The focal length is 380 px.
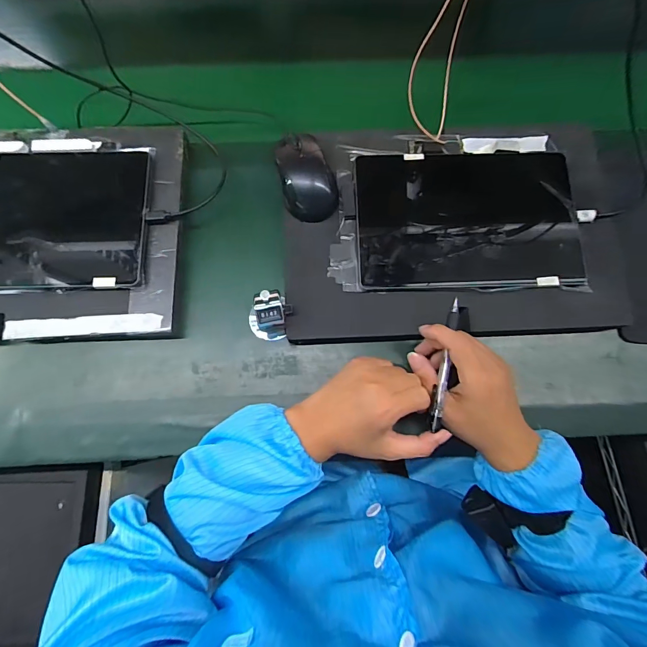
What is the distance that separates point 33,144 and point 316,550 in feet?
1.842

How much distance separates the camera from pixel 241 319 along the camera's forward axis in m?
0.446

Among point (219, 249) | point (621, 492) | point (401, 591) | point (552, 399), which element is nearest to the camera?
point (401, 591)

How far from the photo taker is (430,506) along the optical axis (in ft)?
1.531

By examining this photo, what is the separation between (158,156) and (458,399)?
17.41 inches

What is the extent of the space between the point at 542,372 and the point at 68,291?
1.798 feet

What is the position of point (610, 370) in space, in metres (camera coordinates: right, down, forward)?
(0.335, 0.055, 0.440)

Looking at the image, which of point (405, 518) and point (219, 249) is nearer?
point (405, 518)

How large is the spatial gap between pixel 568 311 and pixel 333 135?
34.8 centimetres

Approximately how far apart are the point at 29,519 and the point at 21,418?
0.571 feet

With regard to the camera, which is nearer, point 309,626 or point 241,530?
point 309,626

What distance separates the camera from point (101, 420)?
0.415 m

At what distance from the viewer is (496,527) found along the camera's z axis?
0.401 metres

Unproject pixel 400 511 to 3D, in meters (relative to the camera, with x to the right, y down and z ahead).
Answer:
(0.089, 0.218, 0.438)

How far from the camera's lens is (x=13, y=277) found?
0.409 m

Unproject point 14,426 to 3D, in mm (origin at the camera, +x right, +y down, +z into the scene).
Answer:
(-337, 112, 410)

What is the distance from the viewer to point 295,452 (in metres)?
0.357

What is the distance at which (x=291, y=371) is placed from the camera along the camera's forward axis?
43.1 centimetres

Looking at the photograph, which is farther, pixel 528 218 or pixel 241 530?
pixel 528 218

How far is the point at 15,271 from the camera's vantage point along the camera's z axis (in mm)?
411

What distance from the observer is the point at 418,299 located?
0.407 m

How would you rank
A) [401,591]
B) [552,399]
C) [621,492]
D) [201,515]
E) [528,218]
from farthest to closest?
[528,218] > [621,492] > [552,399] > [201,515] > [401,591]

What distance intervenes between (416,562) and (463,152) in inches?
17.72
